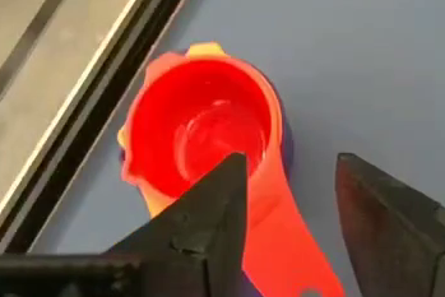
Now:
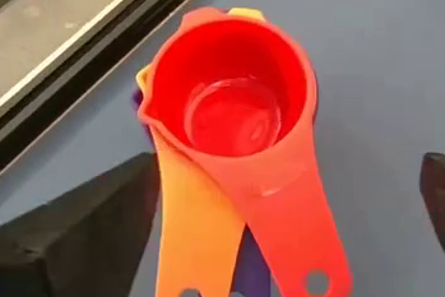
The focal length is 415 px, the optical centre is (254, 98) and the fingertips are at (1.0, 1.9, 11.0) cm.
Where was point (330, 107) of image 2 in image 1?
[321, 108]
